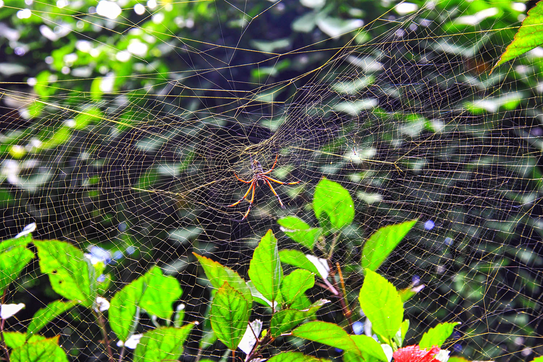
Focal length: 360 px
From the camera, how far is the white flower @ (250,336)? -> 16.5 inches.
